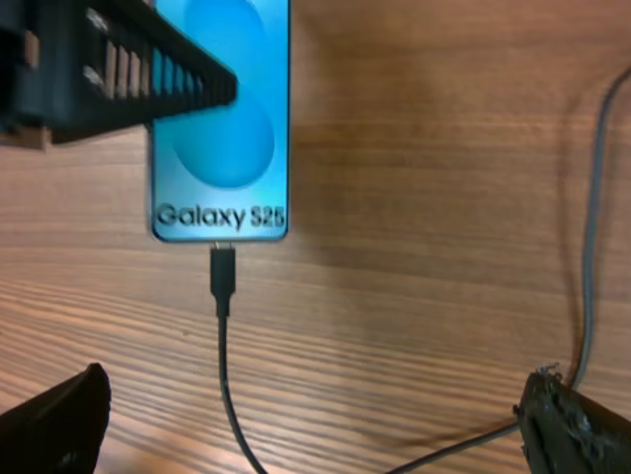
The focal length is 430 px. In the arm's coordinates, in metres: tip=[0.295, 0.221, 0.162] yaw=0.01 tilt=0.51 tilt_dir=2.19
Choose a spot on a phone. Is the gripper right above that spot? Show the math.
Phone: at (218, 146)
Where the gripper would land: (404, 290)
Gap right in the picture ≈ -0.075 m
Gap up in the picture ≈ 0.075 m
Picture right, in the arm's axes = (cos(yaw), sin(yaw)) = (cos(0.01), sin(0.01)) = (1.000, 0.010)
Picture up, in the arm's axes = (-sin(yaw), cos(yaw)) = (-0.010, 1.000)
Move = gap right × picture right + gap up × picture up = -0.075 × (1.000, 0.010) + 0.075 × (-0.010, 1.000) = (-0.076, 0.074) m
Goal = tip + move = (0.295, 0.221) + (-0.076, 0.074) = (0.219, 0.295) m
Length of the move = √((-0.076)² + 0.074²) = 0.106 m
Lined up (within 0.02 m)? 0.106 ≥ 0.02, so no
